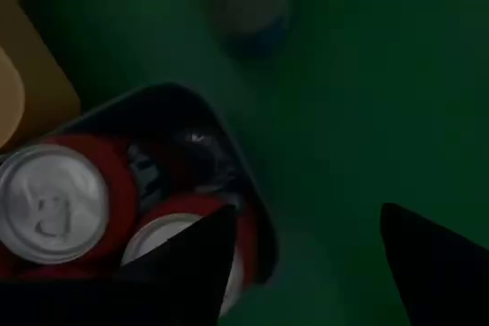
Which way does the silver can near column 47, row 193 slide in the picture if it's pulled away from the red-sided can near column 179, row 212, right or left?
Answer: Left.
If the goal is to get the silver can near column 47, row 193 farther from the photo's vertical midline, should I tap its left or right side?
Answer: Right.
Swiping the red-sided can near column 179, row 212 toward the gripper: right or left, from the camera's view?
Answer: Right.
